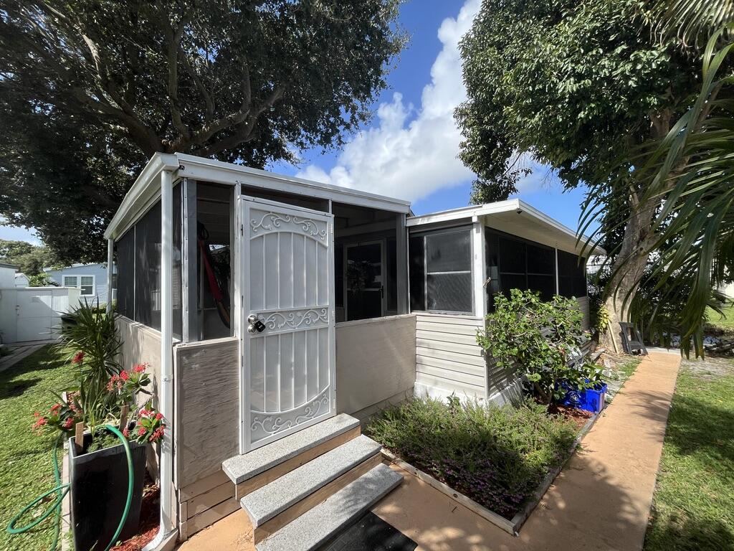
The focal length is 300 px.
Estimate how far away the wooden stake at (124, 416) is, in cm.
296.1
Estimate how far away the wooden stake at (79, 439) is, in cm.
254.3
